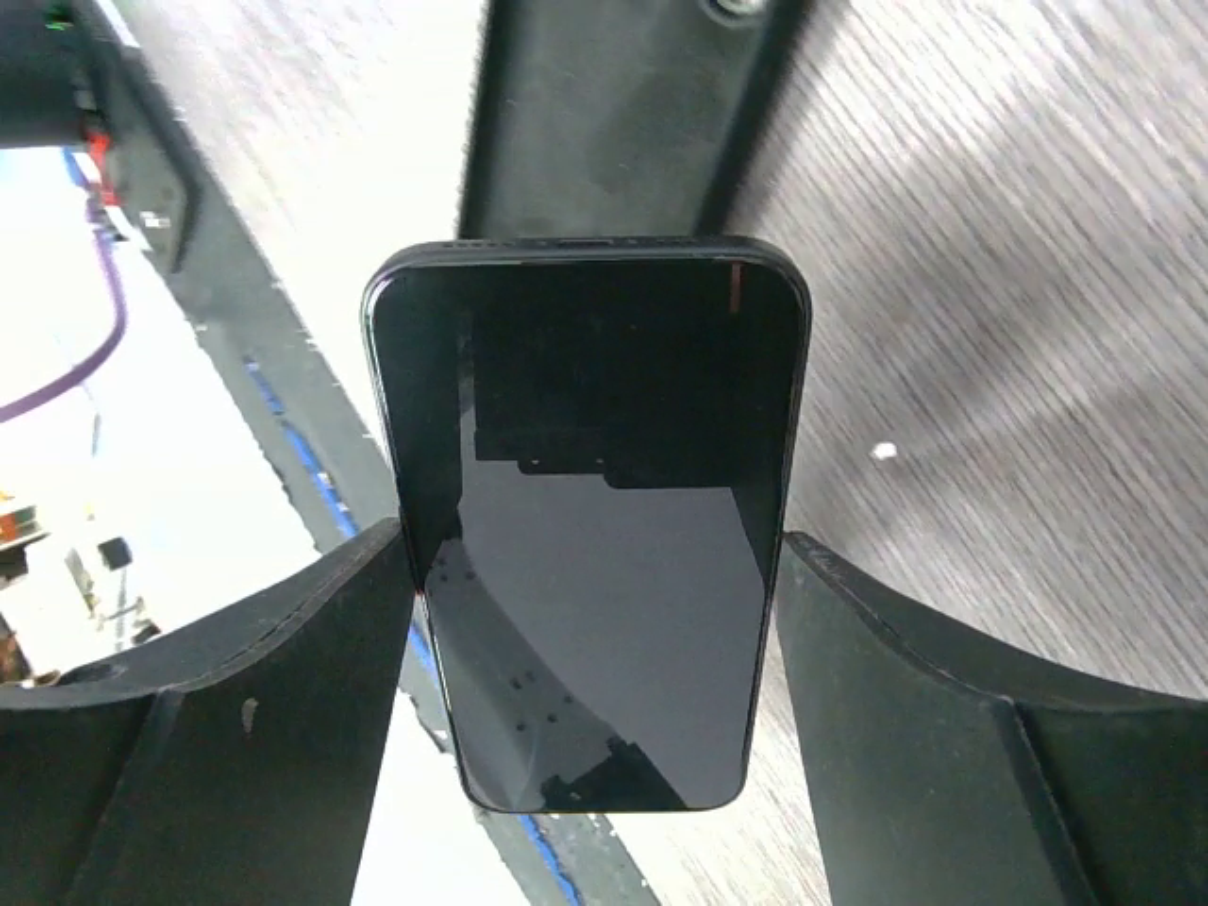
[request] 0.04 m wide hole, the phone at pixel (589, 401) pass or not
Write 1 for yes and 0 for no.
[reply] 0
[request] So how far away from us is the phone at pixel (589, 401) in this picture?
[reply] ~0.120 m
